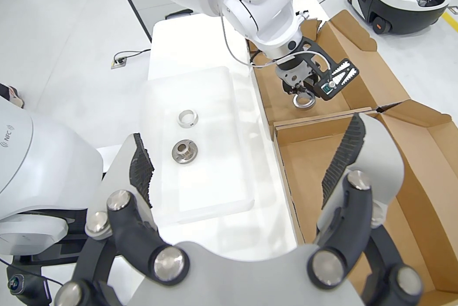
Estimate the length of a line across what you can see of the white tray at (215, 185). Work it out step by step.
Real span: about 30.9 cm
Edge pixels: (180, 75), (207, 218)
Apparent span = sqrt((207 - 180)^2 + (218 - 75)^2) = 146 px
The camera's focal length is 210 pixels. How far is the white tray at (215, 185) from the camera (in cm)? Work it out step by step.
Depth = focal length * real span / apparent span = 210 * 30.9 / 146 = 44.4 cm
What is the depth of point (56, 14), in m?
2.086
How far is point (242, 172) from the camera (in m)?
0.437
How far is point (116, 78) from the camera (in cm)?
155.7
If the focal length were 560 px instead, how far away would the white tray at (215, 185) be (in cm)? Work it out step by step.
Depth = focal length * real span / apparent span = 560 * 30.9 / 146 = 118.5 cm
